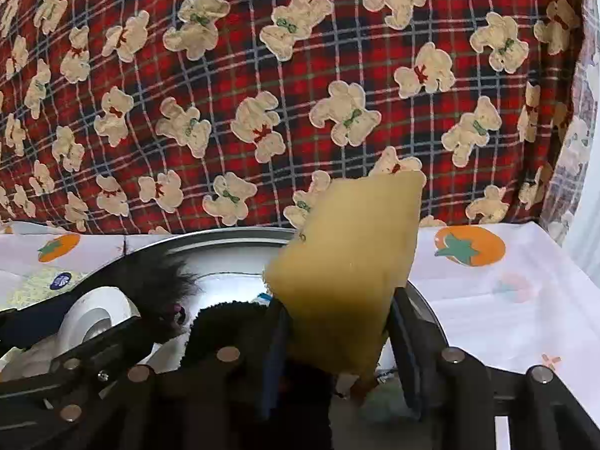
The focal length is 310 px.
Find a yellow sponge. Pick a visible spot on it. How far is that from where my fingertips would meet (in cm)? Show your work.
Where the fingertips would meet: pixel (340, 301), depth ≈ 12.9 cm
Yellow sponge: pixel (335, 277), depth ≈ 9.6 cm
Ahead = object depth − fingertip depth = 9.6 − 12.9 = -3.3 cm
Right of the fingertips ≈ -0.2 cm
Down from the fingertips ≈ -1.7 cm
Total distance = √(ahead² + right² + down²) = √((-3.3)² + (-0.2)² + (-1.7)²) = 3.7 cm
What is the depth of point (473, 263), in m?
0.31
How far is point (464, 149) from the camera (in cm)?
33.8
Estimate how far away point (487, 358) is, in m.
0.20
